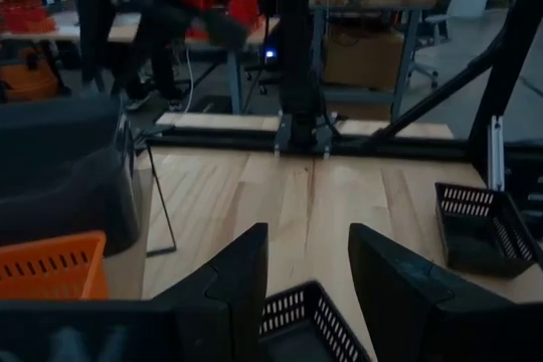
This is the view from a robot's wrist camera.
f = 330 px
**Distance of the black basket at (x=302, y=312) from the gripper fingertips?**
Roughly 32.1 centimetres.

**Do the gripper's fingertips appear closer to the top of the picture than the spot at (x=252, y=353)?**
Yes.

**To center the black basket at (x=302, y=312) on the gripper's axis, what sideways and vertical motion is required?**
Right: 1.2 centimetres / down: 22.8 centimetres.

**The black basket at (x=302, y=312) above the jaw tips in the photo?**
No.

